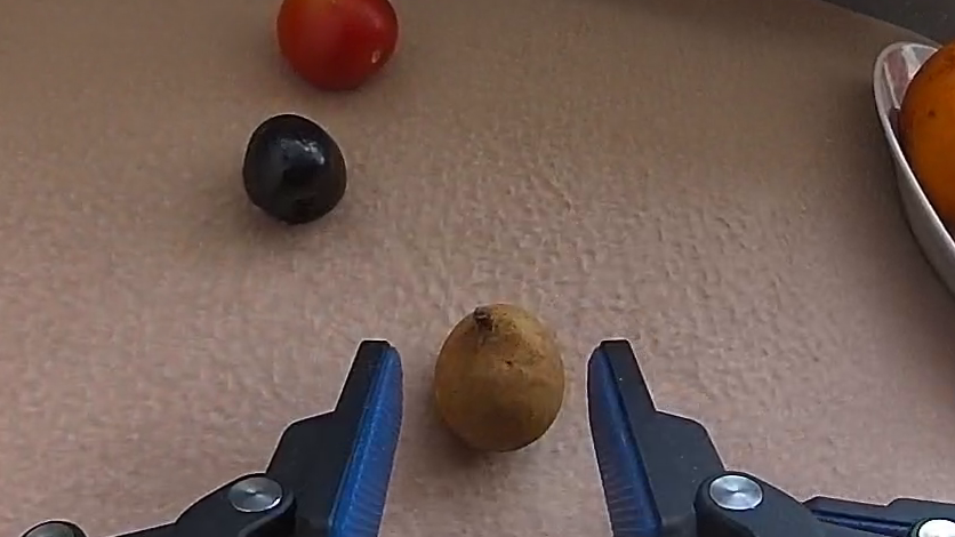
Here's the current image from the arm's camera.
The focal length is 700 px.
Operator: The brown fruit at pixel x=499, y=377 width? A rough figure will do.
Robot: I'd estimate 26 millimetres.
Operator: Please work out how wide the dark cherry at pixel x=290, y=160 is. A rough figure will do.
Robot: 23 millimetres or so.
